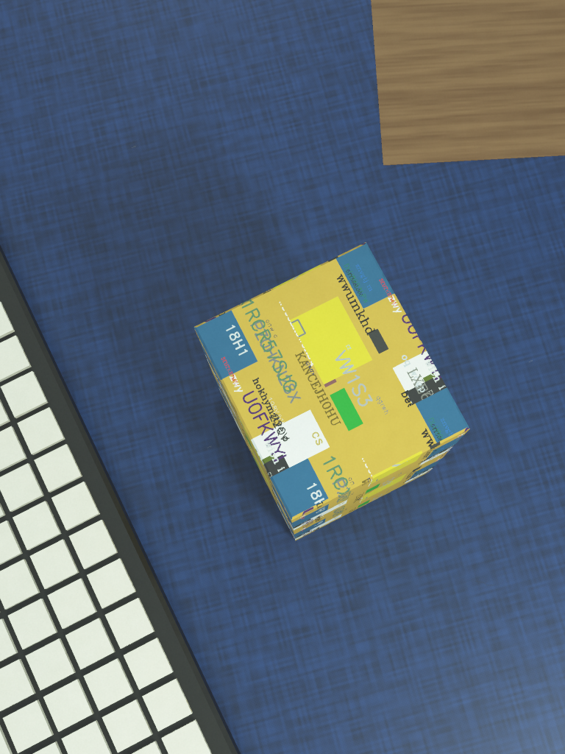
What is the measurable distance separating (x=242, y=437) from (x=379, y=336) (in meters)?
0.135

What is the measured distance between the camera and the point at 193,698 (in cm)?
43.6

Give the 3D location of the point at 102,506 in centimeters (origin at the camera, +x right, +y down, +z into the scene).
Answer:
(-8.1, 5.8, 45.5)

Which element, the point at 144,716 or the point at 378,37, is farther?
the point at 378,37

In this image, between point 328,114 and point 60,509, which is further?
point 328,114

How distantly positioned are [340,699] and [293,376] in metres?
0.171

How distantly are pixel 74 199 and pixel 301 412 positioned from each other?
0.689 feet

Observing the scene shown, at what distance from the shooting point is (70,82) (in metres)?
0.516

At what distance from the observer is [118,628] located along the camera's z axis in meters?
0.440

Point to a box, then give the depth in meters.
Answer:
[331,389], 0.354 meters

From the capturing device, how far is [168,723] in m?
0.431

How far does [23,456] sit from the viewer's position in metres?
0.458

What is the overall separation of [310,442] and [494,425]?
0.151 meters

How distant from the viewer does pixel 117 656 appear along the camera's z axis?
1.446 ft

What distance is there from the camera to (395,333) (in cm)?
35.8

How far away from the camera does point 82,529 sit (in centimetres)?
45.0

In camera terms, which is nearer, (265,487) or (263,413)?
(263,413)

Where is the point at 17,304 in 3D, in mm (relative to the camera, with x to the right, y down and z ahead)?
(-124, -34, 476)
